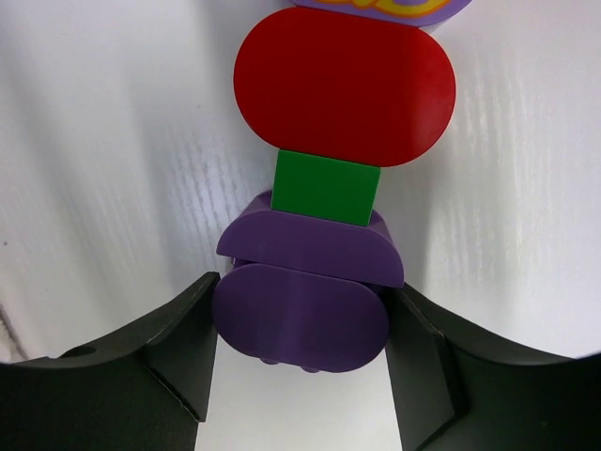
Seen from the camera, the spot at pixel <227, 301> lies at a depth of 124 mm.
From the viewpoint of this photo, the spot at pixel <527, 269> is 147 mm away.
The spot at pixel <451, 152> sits 136 mm from the camera.
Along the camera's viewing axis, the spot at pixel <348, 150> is 107 mm out.
